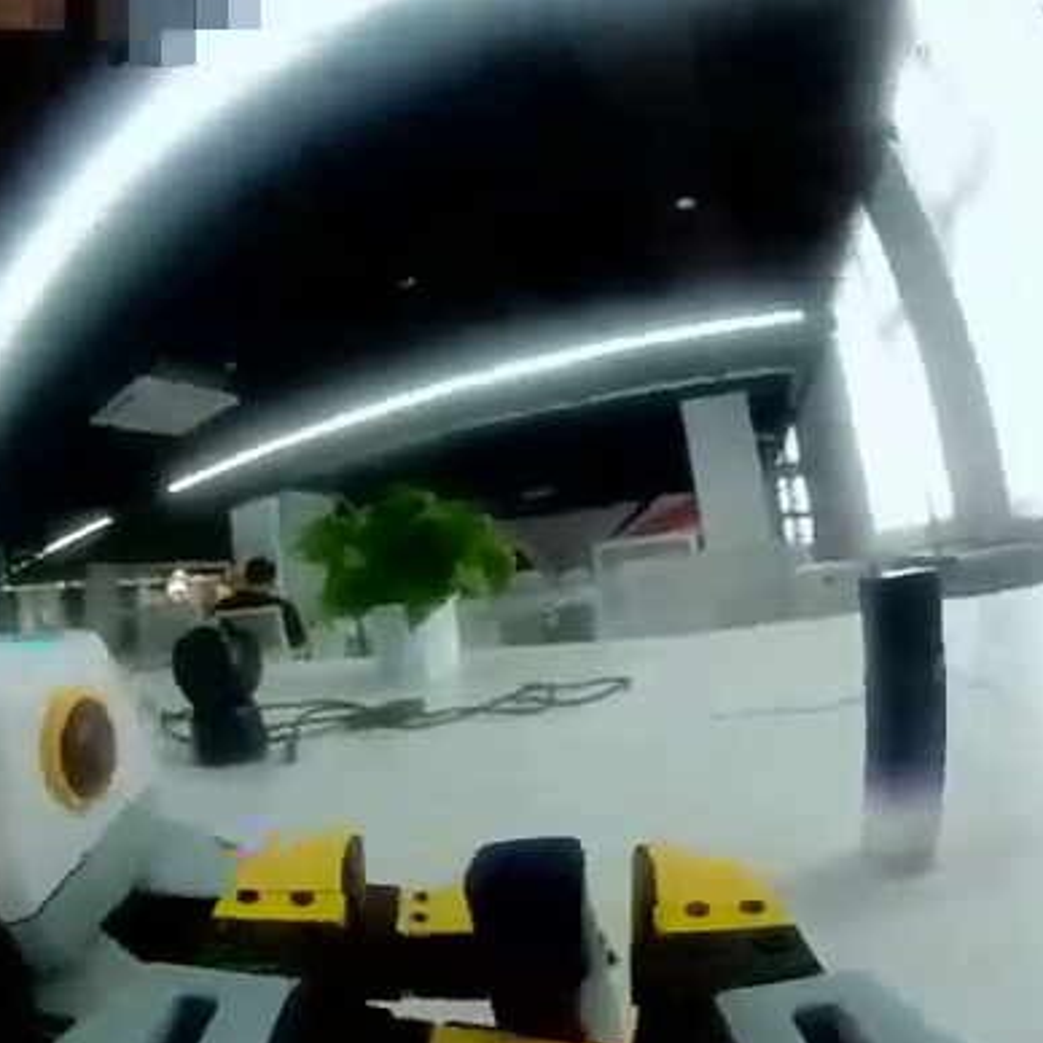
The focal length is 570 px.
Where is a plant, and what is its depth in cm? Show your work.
Position in the image: (415, 549)
Edges: (322, 586), (490, 521)
Span in pixels = sqrt((490 - 322)^2 + (586 - 521)^2) = 180 px
Actual span ≈ 28.1 cm
Distance = focal length * actual span / span in pixels = 570 * 28.1 / 180 = 89.0 cm
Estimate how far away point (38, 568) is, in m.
3.834
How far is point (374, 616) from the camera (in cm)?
87.9
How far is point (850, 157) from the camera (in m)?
1.888
